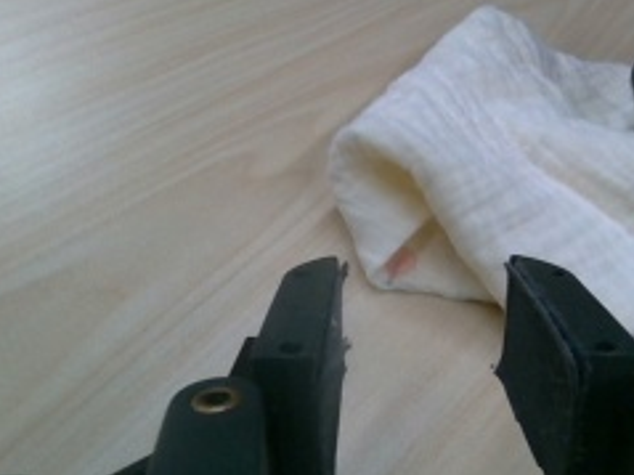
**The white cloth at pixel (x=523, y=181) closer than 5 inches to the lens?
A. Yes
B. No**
B.

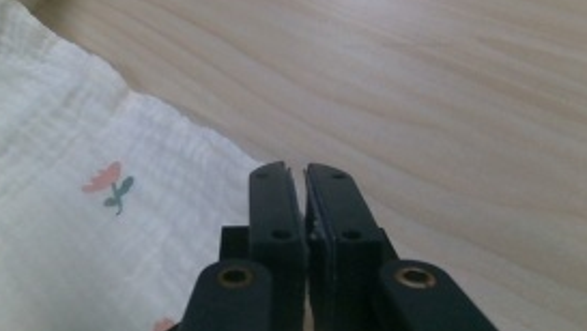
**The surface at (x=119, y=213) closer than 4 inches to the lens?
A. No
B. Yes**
A.

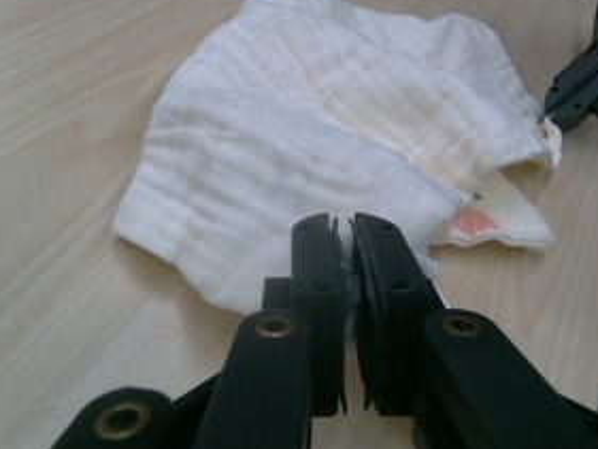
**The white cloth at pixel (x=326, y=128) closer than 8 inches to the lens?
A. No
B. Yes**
B.

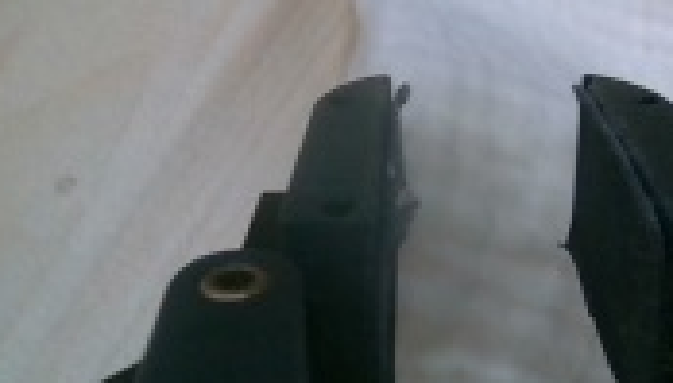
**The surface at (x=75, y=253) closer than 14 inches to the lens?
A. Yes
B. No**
A.

